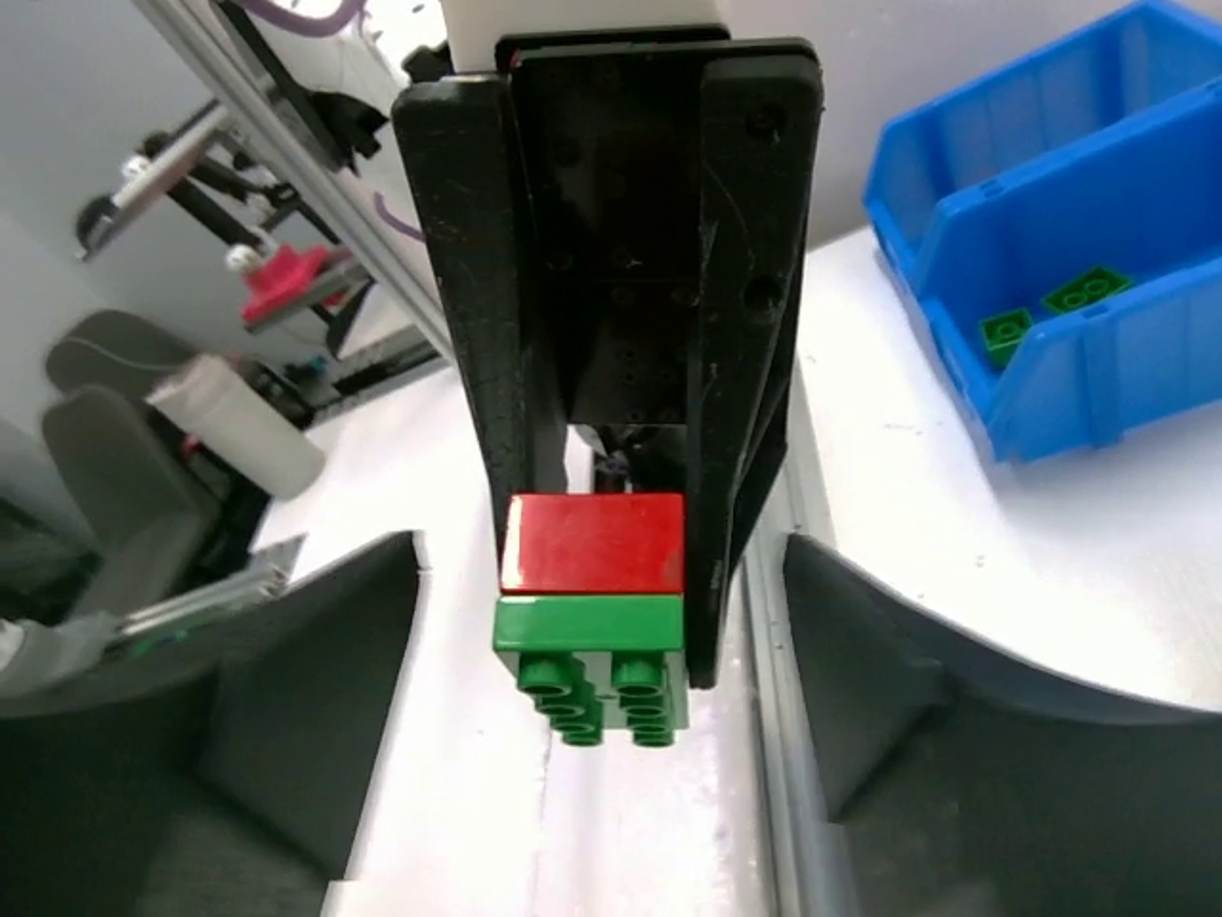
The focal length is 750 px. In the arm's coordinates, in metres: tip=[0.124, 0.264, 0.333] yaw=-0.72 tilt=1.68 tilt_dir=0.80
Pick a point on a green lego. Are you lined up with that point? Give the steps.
Green lego: pixel (600, 667)
Going straight down, the gripper lands at: (598, 549)
Gap right in the picture ≈ 0.002 m
Gap up in the picture ≈ -0.028 m
Picture right, in the arm's axes = (cos(yaw), sin(yaw)) = (cos(-0.72), sin(-0.72)) = (0.752, -0.659)
Picture up, in the arm's axes = (-sin(yaw), cos(yaw)) = (0.659, 0.752)
Move = gap right × picture right + gap up × picture up = 0.002 × (0.752, -0.659) + (-0.028) × (0.659, 0.752) = (-0.017, -0.022) m
Goal = tip + move = (0.124, 0.264) + (-0.017, -0.022) = (0.107, 0.242) m
Length of the move = √((-0.017)² + (-0.022)²) = 0.028 m
Lined up (within 0.02 m)? 0.028 ≥ 0.02, so no
